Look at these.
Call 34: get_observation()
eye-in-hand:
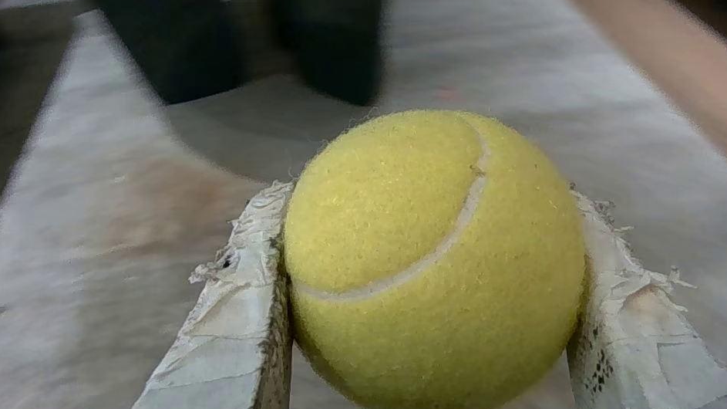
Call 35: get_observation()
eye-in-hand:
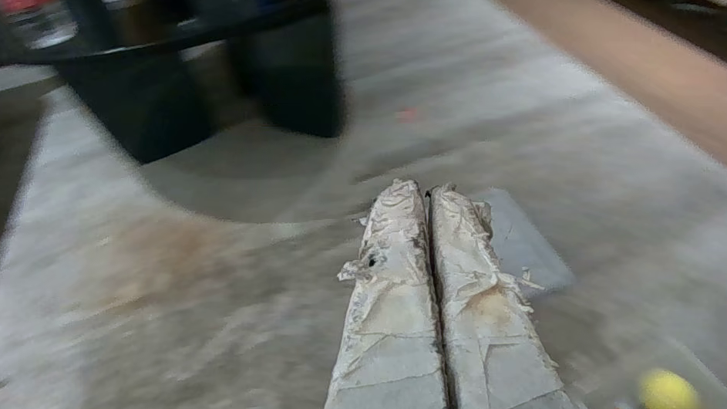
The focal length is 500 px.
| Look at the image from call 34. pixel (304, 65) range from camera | 1.3 metres. |
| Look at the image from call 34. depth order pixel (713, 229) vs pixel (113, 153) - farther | Pixel (113, 153). |
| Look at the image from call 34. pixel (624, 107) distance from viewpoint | 1.2 metres. |
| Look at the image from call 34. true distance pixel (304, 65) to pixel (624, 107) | 0.8 metres. |
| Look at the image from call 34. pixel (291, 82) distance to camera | 1.3 metres. |
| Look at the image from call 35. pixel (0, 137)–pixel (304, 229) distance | 1.1 metres. |
